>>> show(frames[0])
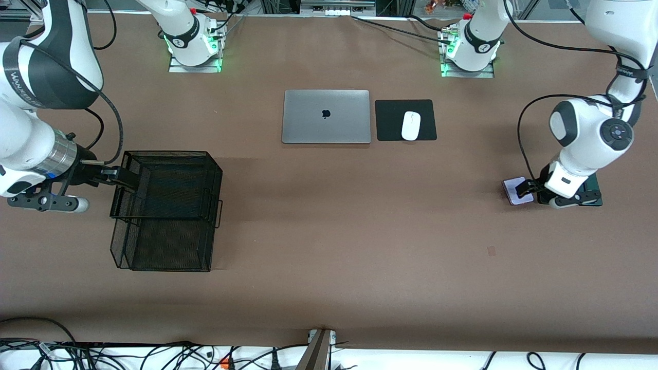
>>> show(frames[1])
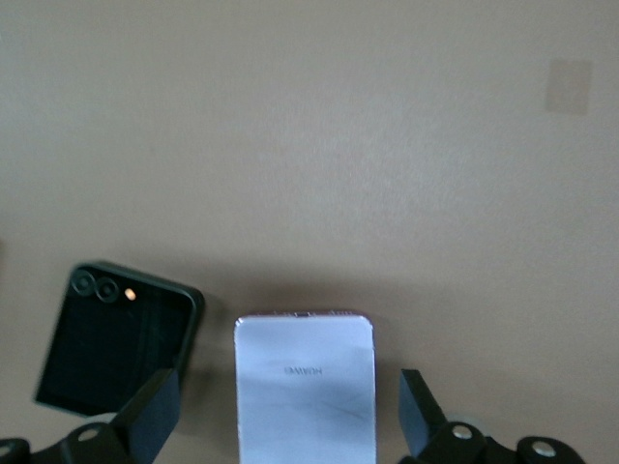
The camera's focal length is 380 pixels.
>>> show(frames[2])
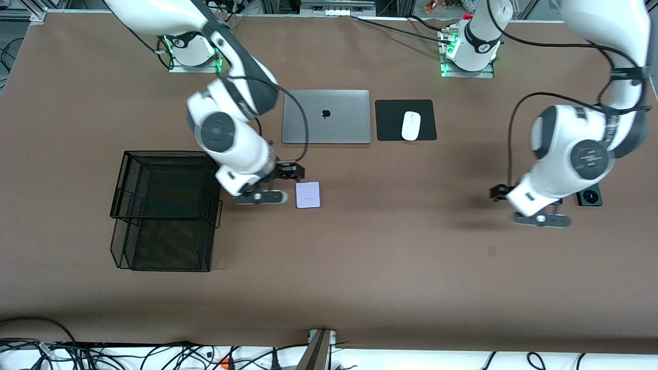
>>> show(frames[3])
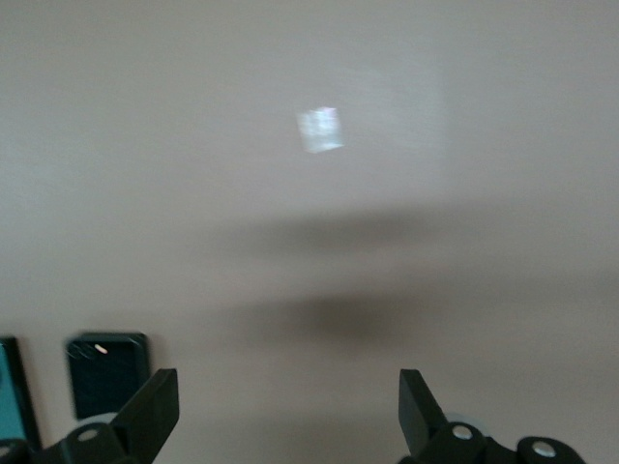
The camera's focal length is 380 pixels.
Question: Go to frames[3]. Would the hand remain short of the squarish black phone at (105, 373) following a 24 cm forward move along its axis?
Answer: No.

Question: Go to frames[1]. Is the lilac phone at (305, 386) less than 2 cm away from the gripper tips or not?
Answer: No.

